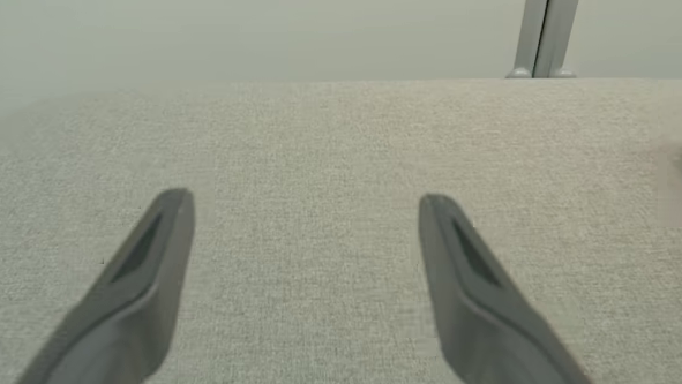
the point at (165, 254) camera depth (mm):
87
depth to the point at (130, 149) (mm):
392
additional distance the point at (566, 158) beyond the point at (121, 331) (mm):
303
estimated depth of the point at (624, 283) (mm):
286
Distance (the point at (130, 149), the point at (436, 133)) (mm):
218
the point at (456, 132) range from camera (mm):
408
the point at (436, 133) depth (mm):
408
